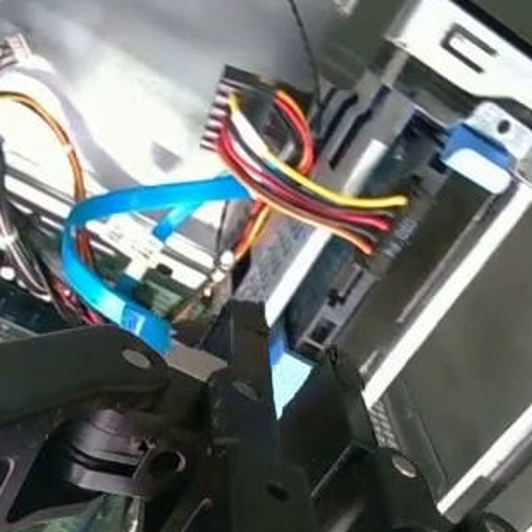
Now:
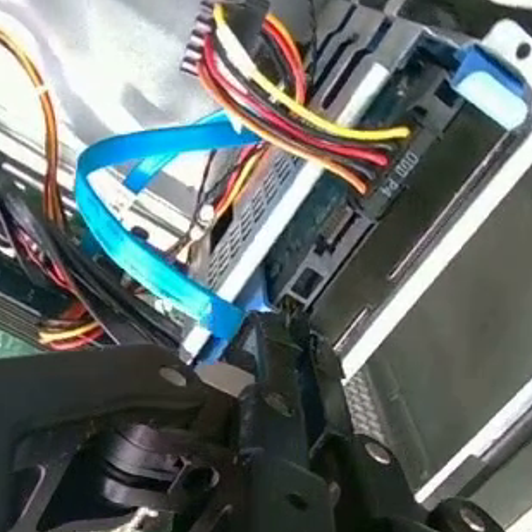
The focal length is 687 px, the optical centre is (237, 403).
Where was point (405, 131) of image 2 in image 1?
[403, 200]
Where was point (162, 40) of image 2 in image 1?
[182, 93]
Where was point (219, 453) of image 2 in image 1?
moved
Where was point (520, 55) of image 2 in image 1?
[501, 130]
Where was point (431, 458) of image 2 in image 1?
[447, 473]
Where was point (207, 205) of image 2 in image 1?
[227, 251]
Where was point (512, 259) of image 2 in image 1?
[513, 284]
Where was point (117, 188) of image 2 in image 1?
[148, 233]
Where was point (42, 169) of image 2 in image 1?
[71, 217]
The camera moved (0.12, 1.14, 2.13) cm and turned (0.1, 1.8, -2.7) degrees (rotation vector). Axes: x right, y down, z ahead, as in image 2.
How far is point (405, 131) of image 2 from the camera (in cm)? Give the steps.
Same point in image 1: (403, 200)
Lens distortion: small
With the camera's turn undone = (403, 200) rotated by (-0.1, -1.8, 2.7) degrees = (389, 210)
Disparity in y = 210 - 131 = 79 px
Pixels from centre = 210 - 403 = -193 px
Depth = (focal length · move down - pixels from centre · move ahead) / disparity = (687 · 1.14 - (-193) · 2.13) / 79 = (783.18 - (-411.09)) / 79 = 1194.27 / 79 = 15.1 cm
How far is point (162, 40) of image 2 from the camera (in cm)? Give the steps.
Same point in image 1: (182, 93)
Lens distortion: small
With the camera's turn undone = (182, 93) rotated by (-0.1, -1.8, 2.7) degrees = (175, 91)
Disparity in y = 91 - 40 = 51 px
Pixels from centre = 91 - 403 = -312 px
Depth = (focal length · move down - pixels from centre · move ahead) / disparity = (687 · 1.14 - (-312) · 2.13) / 51 = (783.18 - (-664.56)) / 51 = 1447.74 / 51 = 28.4 cm
